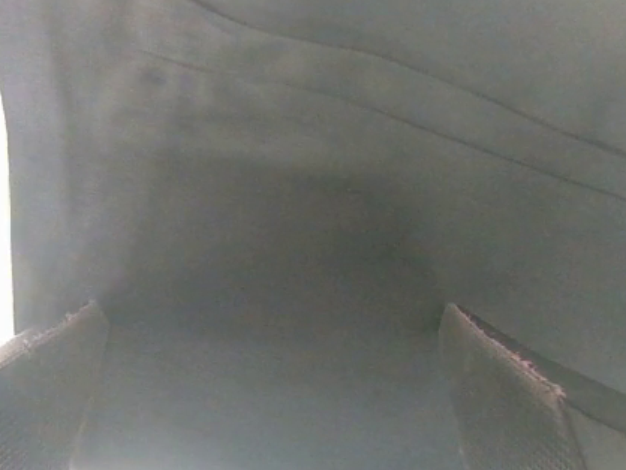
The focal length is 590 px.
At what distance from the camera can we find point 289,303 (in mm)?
159

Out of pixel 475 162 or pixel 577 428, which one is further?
pixel 475 162

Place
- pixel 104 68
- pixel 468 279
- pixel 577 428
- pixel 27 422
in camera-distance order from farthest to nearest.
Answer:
pixel 468 279, pixel 104 68, pixel 27 422, pixel 577 428

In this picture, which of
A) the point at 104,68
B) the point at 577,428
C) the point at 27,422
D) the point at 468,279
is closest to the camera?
the point at 577,428

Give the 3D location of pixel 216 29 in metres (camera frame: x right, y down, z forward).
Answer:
(-0.023, -0.050, 0.142)

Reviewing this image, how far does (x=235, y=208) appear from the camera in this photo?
0.499 feet

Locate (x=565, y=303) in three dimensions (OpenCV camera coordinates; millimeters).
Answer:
(71, 19, 167)

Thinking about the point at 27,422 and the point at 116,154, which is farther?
the point at 116,154

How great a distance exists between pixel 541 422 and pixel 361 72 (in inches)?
3.74

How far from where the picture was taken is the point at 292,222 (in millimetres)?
153

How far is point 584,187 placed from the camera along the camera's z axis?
15.9 cm

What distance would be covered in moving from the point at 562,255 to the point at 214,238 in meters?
0.095

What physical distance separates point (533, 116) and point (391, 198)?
0.139 feet

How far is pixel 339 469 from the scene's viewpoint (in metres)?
0.172

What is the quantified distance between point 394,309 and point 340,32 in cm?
7.4

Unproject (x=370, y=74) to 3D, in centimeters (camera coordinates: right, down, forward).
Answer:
(1.4, -4.0, 14.9)

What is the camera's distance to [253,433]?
167 mm

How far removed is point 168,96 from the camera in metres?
0.144

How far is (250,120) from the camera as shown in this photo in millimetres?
147

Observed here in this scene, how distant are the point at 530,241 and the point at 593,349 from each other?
3.9 centimetres

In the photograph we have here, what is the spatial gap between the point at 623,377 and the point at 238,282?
0.116 metres

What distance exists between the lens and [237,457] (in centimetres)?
16.9

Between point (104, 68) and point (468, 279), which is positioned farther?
point (468, 279)
